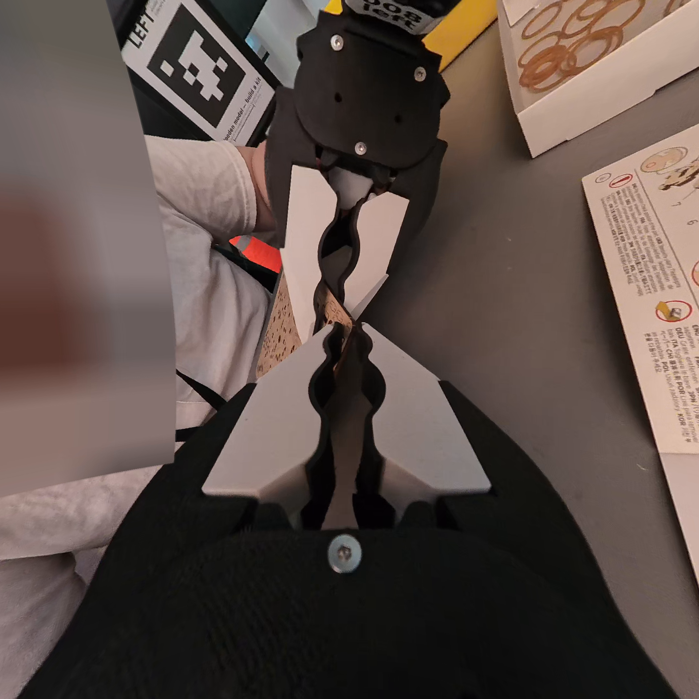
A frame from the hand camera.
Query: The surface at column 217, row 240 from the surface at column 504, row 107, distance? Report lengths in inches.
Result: ~14.0 in
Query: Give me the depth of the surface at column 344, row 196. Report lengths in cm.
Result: ~17.7 cm
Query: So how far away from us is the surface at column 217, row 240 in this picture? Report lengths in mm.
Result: ~409 mm
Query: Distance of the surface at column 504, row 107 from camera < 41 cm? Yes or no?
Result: Yes
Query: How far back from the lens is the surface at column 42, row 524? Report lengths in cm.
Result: ~23.3 cm
